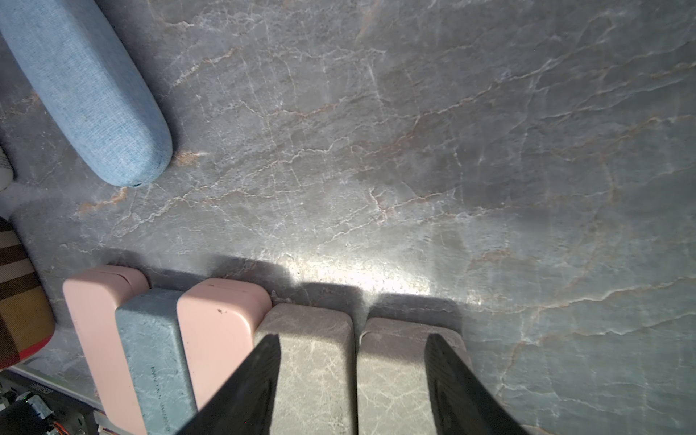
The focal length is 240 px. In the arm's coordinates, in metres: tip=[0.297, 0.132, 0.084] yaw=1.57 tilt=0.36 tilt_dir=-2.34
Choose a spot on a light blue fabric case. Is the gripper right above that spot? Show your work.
Light blue fabric case: at (73, 59)
Going straight down, the gripper lands at: (378, 268)
Offset right in the image ≈ -0.181 m
Offset up in the image ≈ 0.120 m
Image right, in the arm's axes = (cos(yaw), sin(yaw)) = (cos(1.57), sin(1.57)) = (0.001, 1.000)
Image up, in the arm's axes = (-sin(yaw), cos(yaw)) = (-1.000, 0.001)
Move = offset right × image right + offset up × image up = -0.181 × (0.001, 1.000) + 0.120 × (-1.000, 0.001) = (-0.120, -0.181) m
New position = tip + move = (0.297, 0.132) + (-0.120, -0.181) = (0.177, -0.049) m
Length of the move = √((-0.120)² + (-0.181)²) = 0.217 m
Lined up (within 0.02 m)? 0.217 ≥ 0.02, so no
